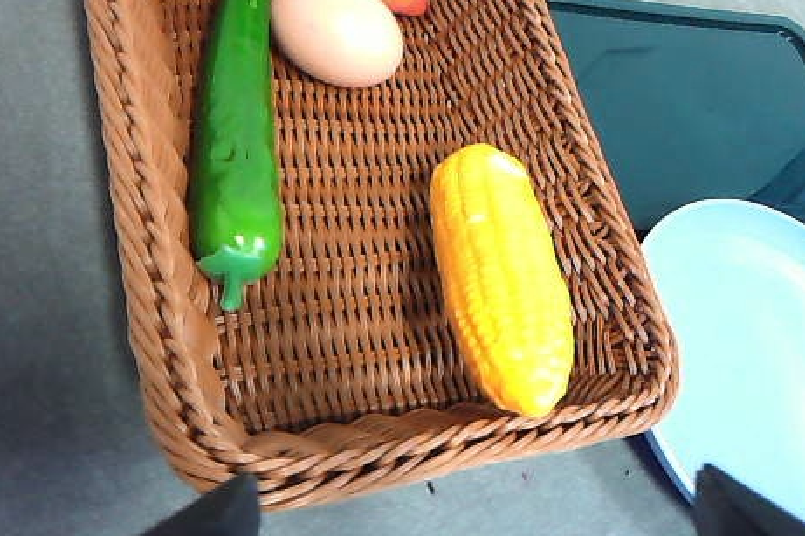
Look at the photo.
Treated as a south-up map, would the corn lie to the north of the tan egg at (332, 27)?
Yes.

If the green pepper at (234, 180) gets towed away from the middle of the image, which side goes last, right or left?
Right.

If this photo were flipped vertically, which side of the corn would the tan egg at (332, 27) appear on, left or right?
Left.

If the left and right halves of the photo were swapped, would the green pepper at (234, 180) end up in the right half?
Yes.

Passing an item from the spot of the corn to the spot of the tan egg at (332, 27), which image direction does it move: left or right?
Left.

